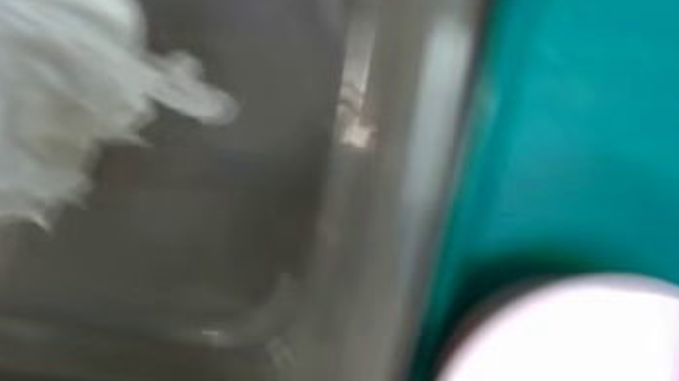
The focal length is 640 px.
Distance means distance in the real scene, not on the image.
Question: How far are the point at (136, 156) and the point at (611, 193) from each other? No need to be exact. Tell me briefly.
Answer: It comes to 18 cm.

Question: how far away is the point at (646, 368) from the point at (104, 268)
No need to be exact. Tell me briefly.
Answer: Approximately 21 cm.

Question: please estimate depth for the point at (104, 268)
No need to be exact. Tell me briefly.
Answer: Looks like 24 cm.

